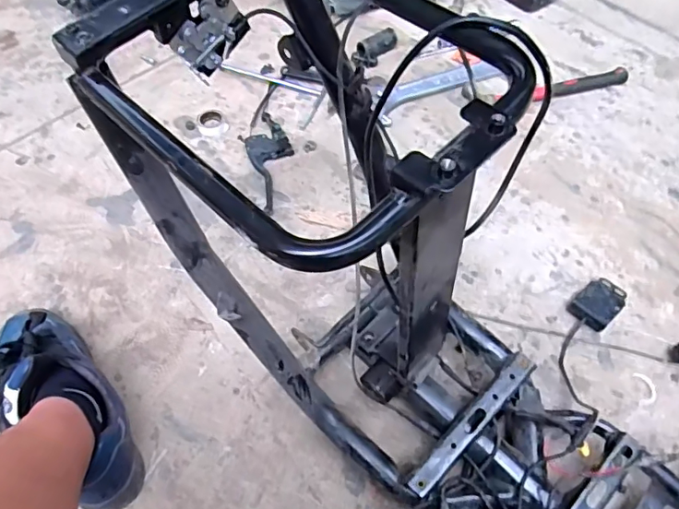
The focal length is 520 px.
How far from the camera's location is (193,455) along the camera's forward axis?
584mm

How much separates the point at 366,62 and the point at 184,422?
2.298ft

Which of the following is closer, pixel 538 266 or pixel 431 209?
pixel 431 209

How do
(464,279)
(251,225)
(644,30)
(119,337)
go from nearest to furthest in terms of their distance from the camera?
(251,225) → (119,337) → (464,279) → (644,30)

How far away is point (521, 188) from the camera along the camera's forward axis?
831 mm

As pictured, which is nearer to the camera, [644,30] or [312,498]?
[312,498]

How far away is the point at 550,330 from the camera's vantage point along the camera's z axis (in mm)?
693

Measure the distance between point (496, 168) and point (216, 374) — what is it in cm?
53.2

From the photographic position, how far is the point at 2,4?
42.90 inches

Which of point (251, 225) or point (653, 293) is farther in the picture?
point (653, 293)

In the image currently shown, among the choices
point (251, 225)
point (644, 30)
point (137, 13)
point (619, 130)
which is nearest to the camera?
point (251, 225)

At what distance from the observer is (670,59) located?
0.979m

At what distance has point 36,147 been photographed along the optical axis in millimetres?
850

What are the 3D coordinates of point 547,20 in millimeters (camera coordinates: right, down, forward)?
(400, -453, 1043)

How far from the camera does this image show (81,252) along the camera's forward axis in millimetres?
733

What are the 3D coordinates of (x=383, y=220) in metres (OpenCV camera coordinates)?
(0.023, -0.018, 0.283)

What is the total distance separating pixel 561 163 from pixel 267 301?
20.33 inches

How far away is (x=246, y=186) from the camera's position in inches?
32.44

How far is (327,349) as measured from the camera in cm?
56.8

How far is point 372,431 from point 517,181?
0.460 meters

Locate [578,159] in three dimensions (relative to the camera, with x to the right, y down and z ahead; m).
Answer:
(0.376, -0.149, 0.854)

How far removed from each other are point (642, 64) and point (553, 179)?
0.335 meters

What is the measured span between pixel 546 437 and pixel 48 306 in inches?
25.08
